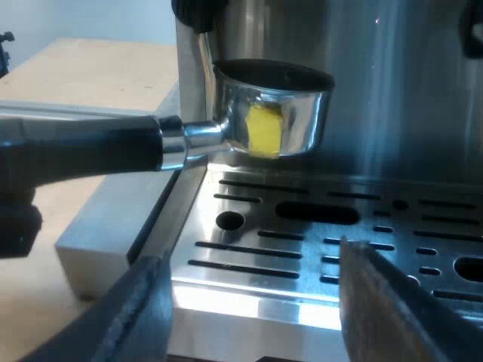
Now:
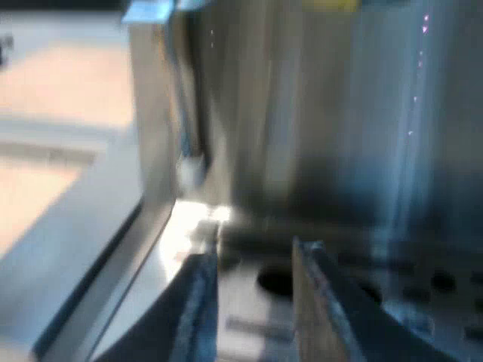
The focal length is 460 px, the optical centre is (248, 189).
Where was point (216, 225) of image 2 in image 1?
[241, 175]
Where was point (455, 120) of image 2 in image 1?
[406, 95]
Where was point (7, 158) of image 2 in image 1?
hidden
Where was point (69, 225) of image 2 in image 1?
[129, 181]
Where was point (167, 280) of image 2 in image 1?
[212, 212]
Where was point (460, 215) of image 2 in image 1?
[412, 161]
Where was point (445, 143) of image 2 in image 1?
[400, 111]
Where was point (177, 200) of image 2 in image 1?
[211, 159]
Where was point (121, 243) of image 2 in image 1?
[171, 192]
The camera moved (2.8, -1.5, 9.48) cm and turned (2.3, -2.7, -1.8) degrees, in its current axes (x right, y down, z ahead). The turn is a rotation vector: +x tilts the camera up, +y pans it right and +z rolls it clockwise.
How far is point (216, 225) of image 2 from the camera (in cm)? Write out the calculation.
In image 1: (241, 175)
Lens distortion: small
Without the rotation = (241, 175) rotated by (-2.3, 2.7, 1.8) degrees = (263, 194)
Disparity in x = 263 - 216 = 47 px
Pixels from centre = 263 - 248 = 15 px
Depth = (focal length · move right - pixels from centre · move ahead) / disparity = (460 · 2.8 - 15 · 9.48) / 47 = (1288 - 142.2) / 47 = 1145.8 / 47 = 24.4 cm
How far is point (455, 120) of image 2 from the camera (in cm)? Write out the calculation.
In image 1: (406, 95)
Lens distortion: small
Without the rotation = (406, 95) rotated by (-2.3, 2.7, 1.8) degrees = (432, 118)
Disparity in x = 432 - 455 = -23 px
Pixels from centre = 432 - 248 = 184 px
Depth = (focal length · move right - pixels from centre · move ahead) / disparity = (460 · 2.8 - 184 · 9.48) / (-23) = (1288 - 1744.32) / (-23) = -456.32 / (-23) = 19.8 cm
